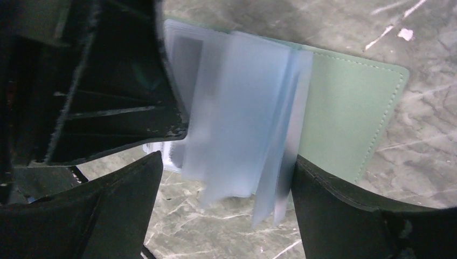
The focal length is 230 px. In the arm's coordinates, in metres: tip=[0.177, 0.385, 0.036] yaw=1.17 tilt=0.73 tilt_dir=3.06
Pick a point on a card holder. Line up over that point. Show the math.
Card holder: pixel (345, 108)
Spot straight below the gripper: (229, 152)
Offset right in the image ≈ 0.073 m
Offset up in the image ≈ 0.030 m
Image right, in the arm's axes = (cos(yaw), sin(yaw)) = (cos(1.17), sin(1.17)) = (0.390, 0.921)
Image up, in the arm's axes = (-sin(yaw), cos(yaw)) = (-0.921, 0.390)
Move = offset right * image right + offset up * image up = 0.073 * (0.390, 0.921) + 0.030 * (-0.921, 0.390) = (0.001, 0.079) m
Target = tip + move = (0.177, 0.385) + (0.001, 0.079) = (0.178, 0.464) m
Distance to move = sqrt(0.001^2 + 0.079^2) = 0.079 m
Already lined up (within 0.02 m)? 0.079 >= 0.02, so no
